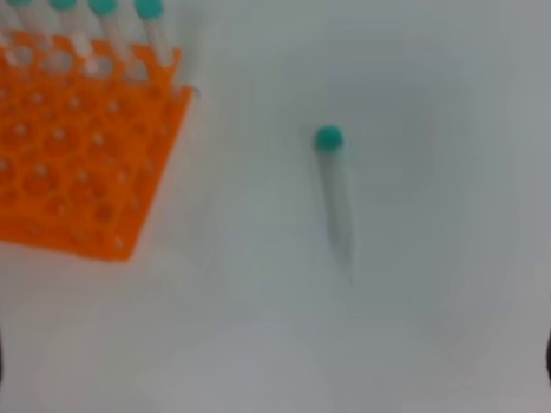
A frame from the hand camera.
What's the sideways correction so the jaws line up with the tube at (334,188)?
Right 71 mm.
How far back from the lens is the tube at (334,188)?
Roughly 548 mm.
